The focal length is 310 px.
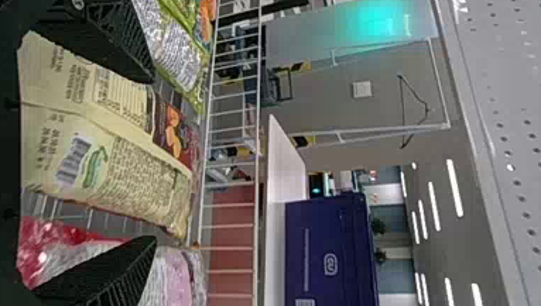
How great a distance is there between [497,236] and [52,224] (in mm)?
373

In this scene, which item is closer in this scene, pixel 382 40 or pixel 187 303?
pixel 187 303

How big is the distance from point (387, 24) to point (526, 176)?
245.3 cm

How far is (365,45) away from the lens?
2.329m

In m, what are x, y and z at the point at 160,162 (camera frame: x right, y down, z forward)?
(-0.104, 0.009, 0.292)

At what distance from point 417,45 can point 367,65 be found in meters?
0.367

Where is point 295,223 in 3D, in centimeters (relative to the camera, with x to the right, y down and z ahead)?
(10.2, 28.1, 121.5)

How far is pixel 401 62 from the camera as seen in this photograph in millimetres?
2187

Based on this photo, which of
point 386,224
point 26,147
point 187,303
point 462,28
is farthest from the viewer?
point 386,224

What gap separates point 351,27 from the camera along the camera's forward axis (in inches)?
99.25

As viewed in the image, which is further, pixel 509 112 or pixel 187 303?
pixel 509 112

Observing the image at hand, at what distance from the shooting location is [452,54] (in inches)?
14.25

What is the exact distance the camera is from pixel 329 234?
113.6 cm

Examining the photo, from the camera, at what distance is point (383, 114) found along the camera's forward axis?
6.931 feet

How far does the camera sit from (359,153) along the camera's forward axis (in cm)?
248.5

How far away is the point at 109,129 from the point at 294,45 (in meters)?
2.592

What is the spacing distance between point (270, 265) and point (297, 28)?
2255 mm

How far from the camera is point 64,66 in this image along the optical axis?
0.210 m

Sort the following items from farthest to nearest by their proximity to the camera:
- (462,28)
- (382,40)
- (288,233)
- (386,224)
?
(386,224) > (382,40) > (288,233) > (462,28)

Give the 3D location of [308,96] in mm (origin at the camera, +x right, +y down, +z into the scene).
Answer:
(292, -430, 2344)

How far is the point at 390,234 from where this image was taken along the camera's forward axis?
963.6cm

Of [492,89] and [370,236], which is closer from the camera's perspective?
[492,89]

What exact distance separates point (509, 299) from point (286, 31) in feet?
9.075
